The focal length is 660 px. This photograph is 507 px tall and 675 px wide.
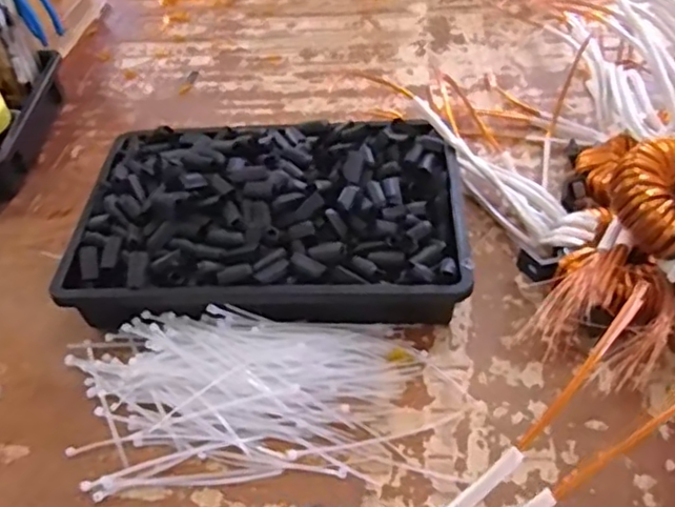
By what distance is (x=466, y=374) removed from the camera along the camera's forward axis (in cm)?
56.2

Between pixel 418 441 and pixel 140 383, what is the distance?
23.6 cm

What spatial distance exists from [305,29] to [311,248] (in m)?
0.522

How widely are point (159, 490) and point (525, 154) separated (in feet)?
1.702

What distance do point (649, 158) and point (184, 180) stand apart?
1.343 feet

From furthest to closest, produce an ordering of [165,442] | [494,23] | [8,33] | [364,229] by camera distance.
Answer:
1. [494,23]
2. [8,33]
3. [364,229]
4. [165,442]

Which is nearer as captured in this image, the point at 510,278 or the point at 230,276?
the point at 230,276

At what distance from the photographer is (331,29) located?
3.212 ft

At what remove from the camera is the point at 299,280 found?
1.868ft

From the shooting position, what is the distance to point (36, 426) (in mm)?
555

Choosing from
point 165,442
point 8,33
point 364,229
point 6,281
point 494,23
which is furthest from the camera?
point 494,23

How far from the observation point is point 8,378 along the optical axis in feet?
1.931

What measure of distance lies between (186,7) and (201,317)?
657 millimetres

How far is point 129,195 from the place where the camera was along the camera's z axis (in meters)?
0.636

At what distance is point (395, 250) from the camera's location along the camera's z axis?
58.2cm

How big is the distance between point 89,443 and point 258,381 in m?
0.144

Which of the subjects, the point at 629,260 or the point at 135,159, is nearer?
the point at 629,260

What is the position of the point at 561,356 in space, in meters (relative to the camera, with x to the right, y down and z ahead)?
(0.192, 0.088, 0.566)

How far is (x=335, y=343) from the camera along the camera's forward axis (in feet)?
1.842

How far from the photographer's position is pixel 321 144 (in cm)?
68.3

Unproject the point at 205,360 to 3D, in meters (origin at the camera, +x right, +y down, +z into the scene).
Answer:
(-0.112, 0.090, 0.560)

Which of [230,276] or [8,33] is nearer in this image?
[230,276]

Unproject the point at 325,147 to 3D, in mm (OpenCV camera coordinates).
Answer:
(-12, -108, 678)
